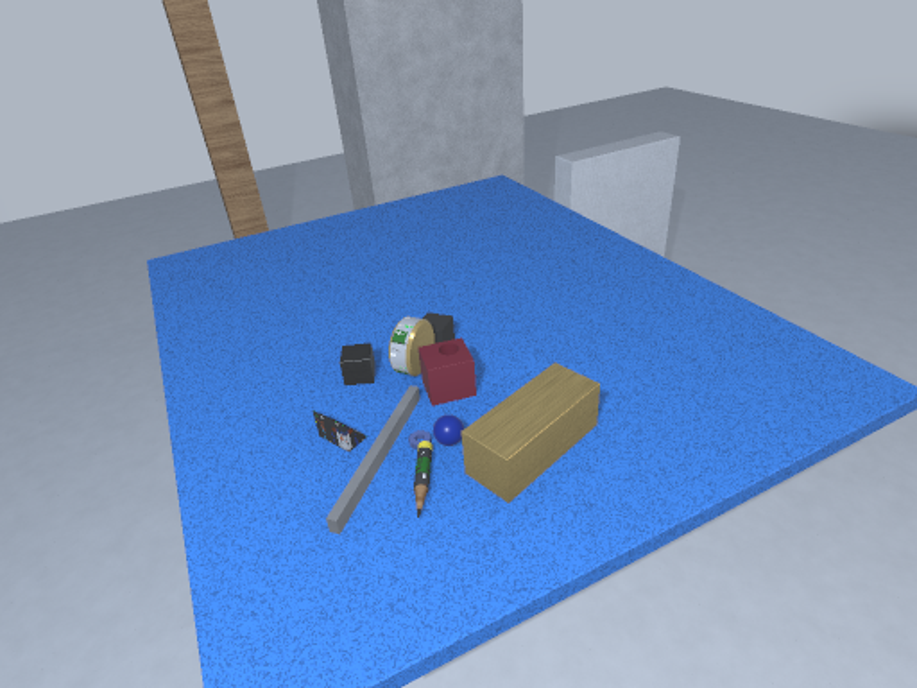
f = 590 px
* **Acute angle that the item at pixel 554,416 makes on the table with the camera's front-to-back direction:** 48°
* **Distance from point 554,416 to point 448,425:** 0.134 metres
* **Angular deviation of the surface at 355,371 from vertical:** 0°
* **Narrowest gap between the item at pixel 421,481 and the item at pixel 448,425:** 0.008 metres
